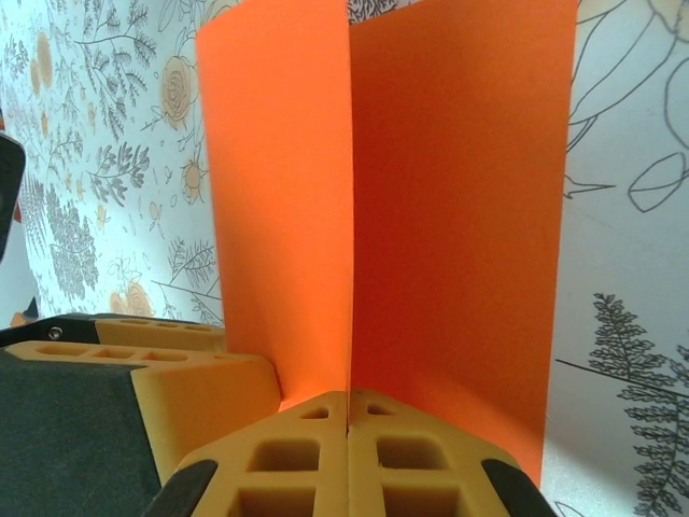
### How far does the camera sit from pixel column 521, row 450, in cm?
9.3 cm.

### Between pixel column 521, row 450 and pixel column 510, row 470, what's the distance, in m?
0.037 m.

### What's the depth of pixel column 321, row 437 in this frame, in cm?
7.1 cm.

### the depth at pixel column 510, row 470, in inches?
2.4 in.

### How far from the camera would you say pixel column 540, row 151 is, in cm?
8.1 cm.

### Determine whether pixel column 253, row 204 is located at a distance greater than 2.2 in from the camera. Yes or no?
Yes.

